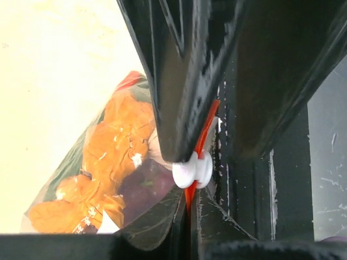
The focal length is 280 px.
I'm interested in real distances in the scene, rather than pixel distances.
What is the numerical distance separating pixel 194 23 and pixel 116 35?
0.310m

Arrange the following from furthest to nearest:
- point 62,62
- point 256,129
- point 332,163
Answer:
point 62,62
point 332,163
point 256,129

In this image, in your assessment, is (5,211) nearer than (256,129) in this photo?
No

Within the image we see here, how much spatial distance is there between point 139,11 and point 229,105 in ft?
0.853

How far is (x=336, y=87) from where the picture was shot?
33.2 cm

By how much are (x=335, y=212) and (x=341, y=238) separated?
2.9cm

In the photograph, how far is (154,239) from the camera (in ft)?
0.233

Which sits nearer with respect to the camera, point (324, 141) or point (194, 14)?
point (194, 14)

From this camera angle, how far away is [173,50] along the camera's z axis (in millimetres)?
81

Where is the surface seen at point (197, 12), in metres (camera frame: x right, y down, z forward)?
(0.006, -0.027, 0.064)

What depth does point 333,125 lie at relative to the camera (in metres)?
0.325

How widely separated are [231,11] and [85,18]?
0.341 meters

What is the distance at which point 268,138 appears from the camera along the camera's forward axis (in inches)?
3.86

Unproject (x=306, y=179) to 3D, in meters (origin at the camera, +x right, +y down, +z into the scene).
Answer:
(0.158, 0.059, 0.317)

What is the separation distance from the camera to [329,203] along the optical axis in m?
0.312

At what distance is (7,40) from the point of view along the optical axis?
0.358 meters

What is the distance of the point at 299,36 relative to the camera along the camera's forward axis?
0.085 m

